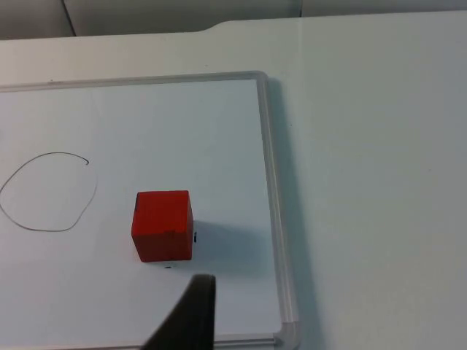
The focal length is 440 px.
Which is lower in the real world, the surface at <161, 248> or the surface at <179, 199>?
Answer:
The surface at <161, 248>.
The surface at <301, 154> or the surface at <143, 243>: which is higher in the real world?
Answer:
The surface at <143, 243>.
